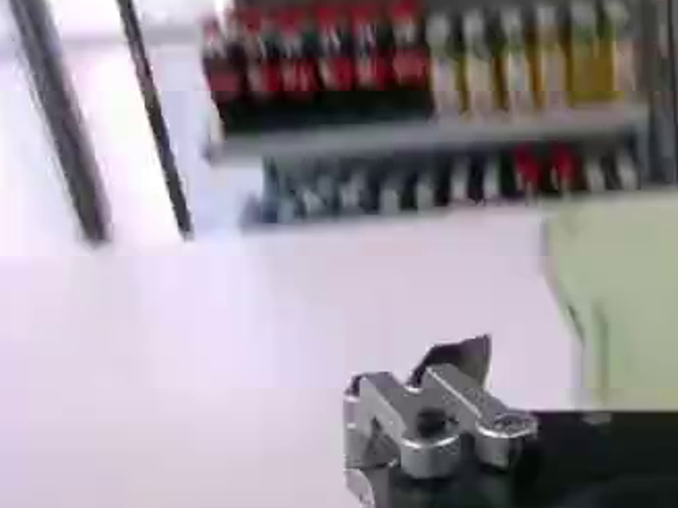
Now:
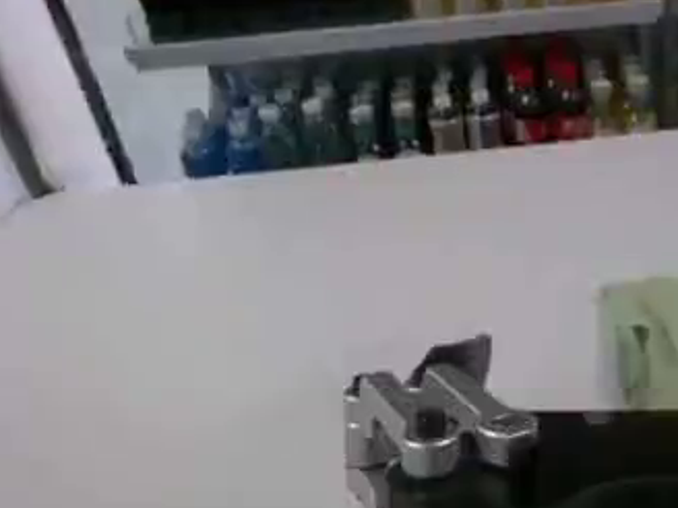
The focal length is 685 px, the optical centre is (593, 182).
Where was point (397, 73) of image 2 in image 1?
[422, 169]
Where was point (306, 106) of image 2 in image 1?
[344, 194]
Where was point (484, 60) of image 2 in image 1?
[499, 161]
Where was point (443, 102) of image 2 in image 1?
[459, 190]
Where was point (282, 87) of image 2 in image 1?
[323, 176]
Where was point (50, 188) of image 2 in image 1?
hidden
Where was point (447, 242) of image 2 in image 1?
[430, 264]
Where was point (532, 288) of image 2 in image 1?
[481, 289]
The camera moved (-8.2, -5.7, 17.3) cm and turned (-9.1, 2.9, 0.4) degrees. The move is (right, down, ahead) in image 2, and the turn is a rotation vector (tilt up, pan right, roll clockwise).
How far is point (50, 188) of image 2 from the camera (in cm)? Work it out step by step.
In image 1: hidden, so can't triangulate
Depth by eye ≈ 177.8 cm
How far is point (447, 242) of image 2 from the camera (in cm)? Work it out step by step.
In image 1: (430, 264)
Lens distortion: small
Without the rotation = (430, 264) rotated by (9.1, -2.9, -0.4) degrees = (394, 156)
Shift in y = 156 - 242 = -86 px
Pixels from centre = 156 - 182 = -26 px
Depth = (focal length * move down - pixels from centre * move ahead) / shift = (685 * (-5.7) - (-26) * 17.3) / (-86) = (-3904.5 - (-449.8)) / (-86) = -3454.7 / (-86) = 40.2 cm
